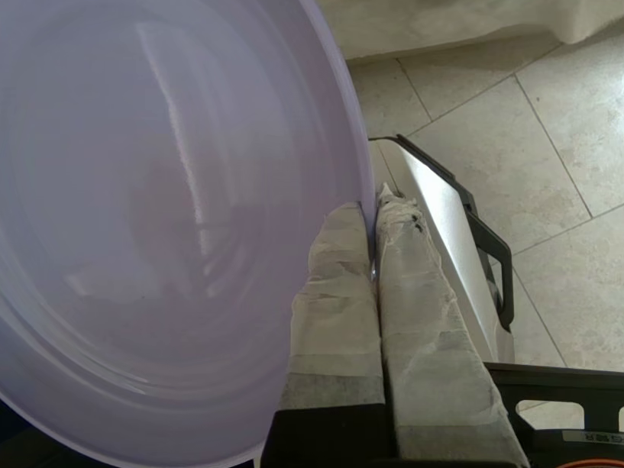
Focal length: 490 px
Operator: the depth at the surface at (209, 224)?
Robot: ~0.187 metres.
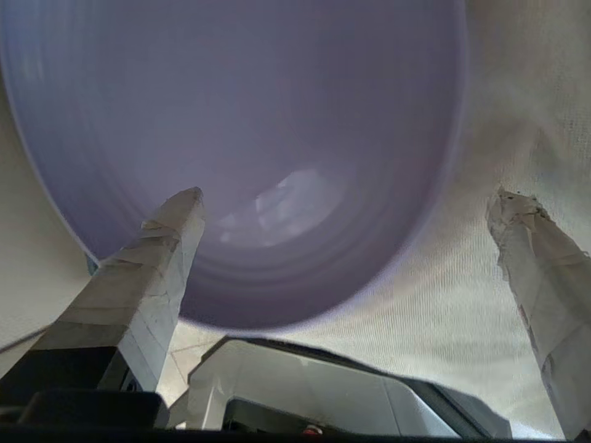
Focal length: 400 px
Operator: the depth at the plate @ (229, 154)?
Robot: ~0.170 metres.
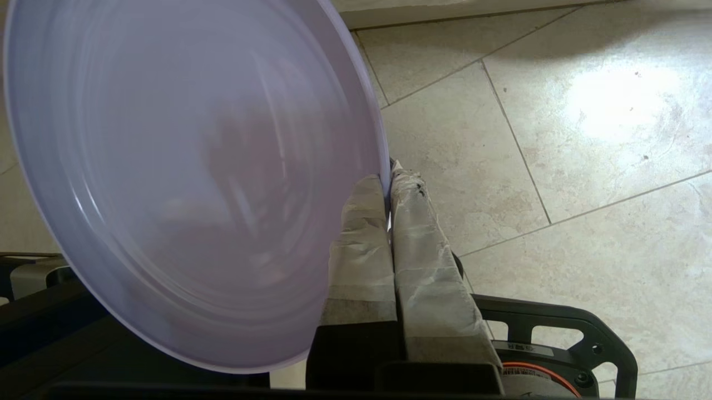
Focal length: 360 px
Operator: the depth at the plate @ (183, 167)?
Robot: ~0.190 metres.
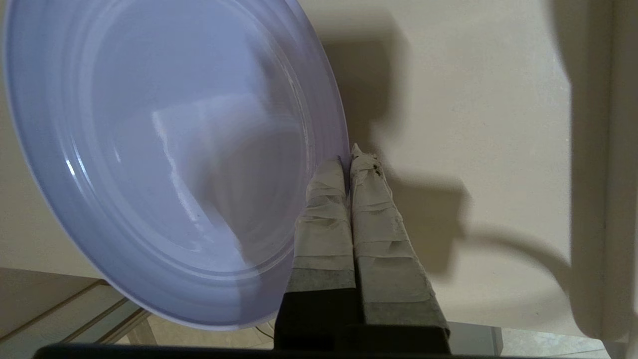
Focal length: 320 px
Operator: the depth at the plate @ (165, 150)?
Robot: ~0.199 metres.
